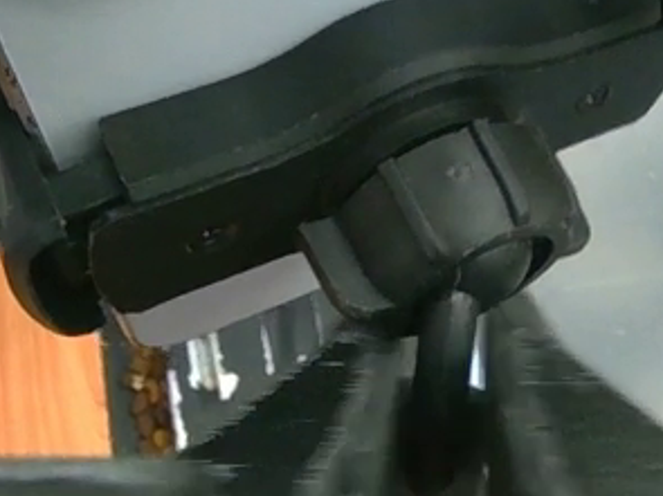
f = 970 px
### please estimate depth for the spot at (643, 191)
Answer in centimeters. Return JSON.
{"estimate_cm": 49}

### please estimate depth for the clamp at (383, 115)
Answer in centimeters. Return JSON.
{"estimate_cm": 10}

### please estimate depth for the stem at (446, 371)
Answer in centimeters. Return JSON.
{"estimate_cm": 10}

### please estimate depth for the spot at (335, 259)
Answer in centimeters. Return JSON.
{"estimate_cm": 11}

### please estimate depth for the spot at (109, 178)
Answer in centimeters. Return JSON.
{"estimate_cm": 10}

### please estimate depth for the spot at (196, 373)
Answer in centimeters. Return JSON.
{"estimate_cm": 39}

